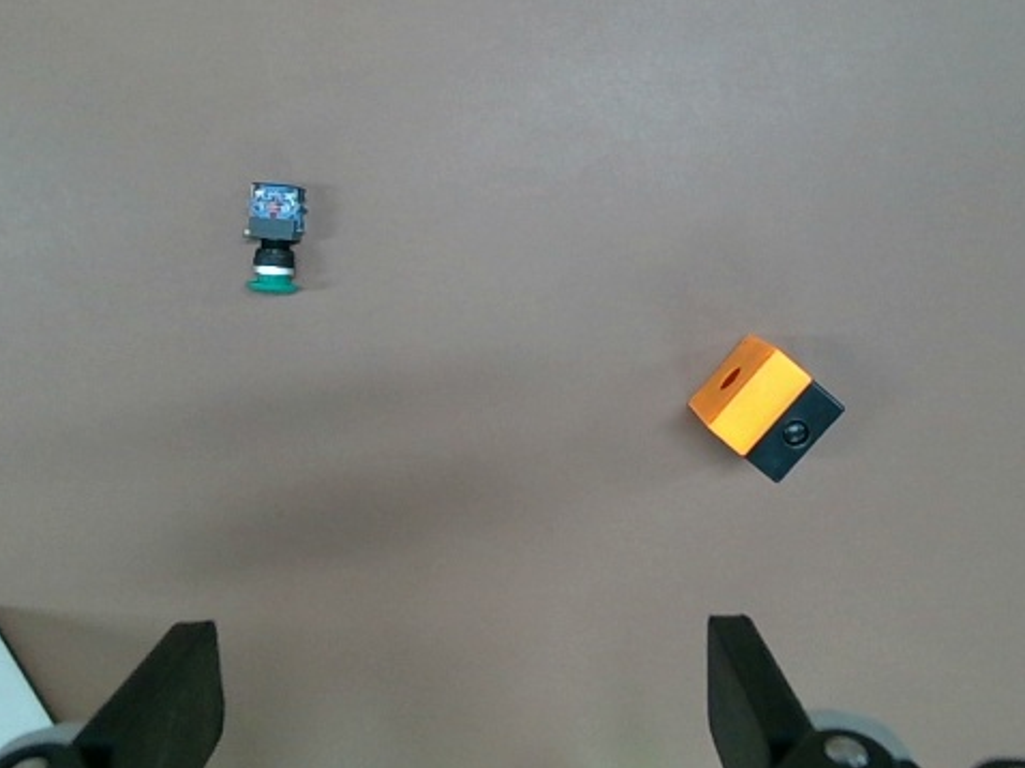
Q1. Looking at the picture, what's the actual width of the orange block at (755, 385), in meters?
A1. 0.072

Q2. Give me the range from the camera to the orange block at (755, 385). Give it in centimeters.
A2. 56.7

